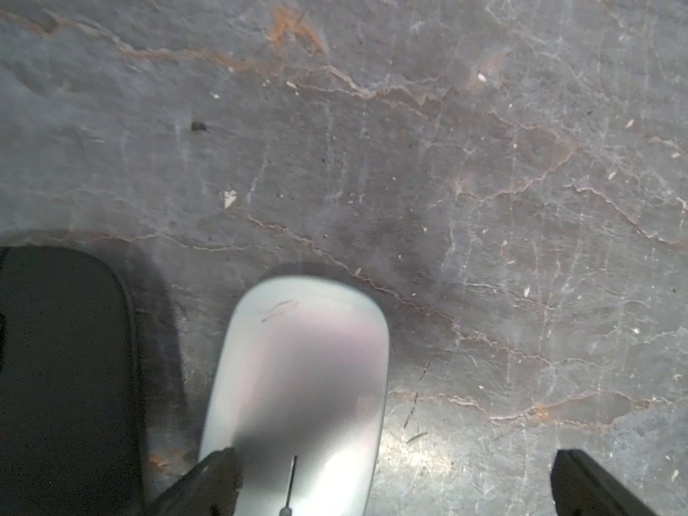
Someone faces the lens and wants the silver mouse near 298,389. Starting from the black mouse near 29,404, which way should they reach, their right or left?
[A] left
[B] right
Answer: [A] left
Quick one: tapping the silver mouse near 298,389 to move it farther from the black mouse near 29,404. right or left side, as seen in the image?
[A] right
[B] left
Answer: [B] left
